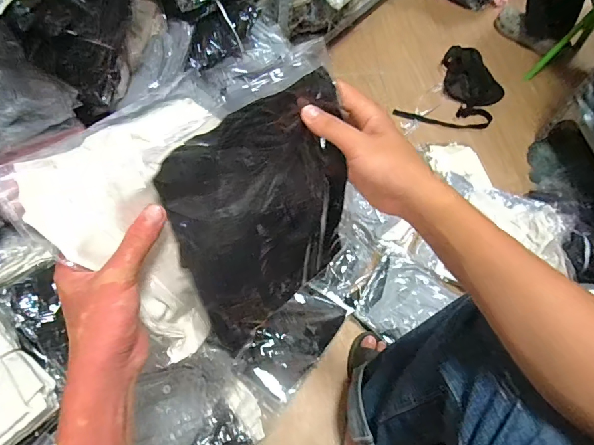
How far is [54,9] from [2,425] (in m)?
0.762

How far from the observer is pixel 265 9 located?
101.3cm

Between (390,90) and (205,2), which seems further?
(390,90)

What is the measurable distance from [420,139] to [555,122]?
0.353 m

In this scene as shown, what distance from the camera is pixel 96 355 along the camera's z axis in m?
0.275

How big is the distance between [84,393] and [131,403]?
0.131 ft

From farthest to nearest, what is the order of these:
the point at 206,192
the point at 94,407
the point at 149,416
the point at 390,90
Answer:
the point at 390,90 → the point at 149,416 → the point at 206,192 → the point at 94,407

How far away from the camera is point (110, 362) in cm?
27.8

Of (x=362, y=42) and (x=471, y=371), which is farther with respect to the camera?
(x=362, y=42)

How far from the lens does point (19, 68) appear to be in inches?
29.07

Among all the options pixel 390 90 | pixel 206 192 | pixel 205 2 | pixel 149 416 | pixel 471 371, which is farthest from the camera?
pixel 390 90

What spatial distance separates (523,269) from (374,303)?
1.875ft

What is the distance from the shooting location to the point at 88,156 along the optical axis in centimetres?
30.6

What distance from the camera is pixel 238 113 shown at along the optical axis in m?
0.332

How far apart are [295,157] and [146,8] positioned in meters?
0.664

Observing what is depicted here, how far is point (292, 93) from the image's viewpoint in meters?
0.354

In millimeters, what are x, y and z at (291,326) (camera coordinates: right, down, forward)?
(-13, 203, 772)

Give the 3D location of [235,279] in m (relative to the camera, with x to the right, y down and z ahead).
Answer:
(-0.062, 0.058, 0.396)

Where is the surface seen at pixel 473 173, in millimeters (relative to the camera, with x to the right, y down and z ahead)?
(466, -130, 1090)

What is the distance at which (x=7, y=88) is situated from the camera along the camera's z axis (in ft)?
2.112

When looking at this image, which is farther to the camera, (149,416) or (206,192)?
(149,416)

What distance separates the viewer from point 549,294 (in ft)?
1.088

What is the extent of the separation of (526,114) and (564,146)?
0.213 metres
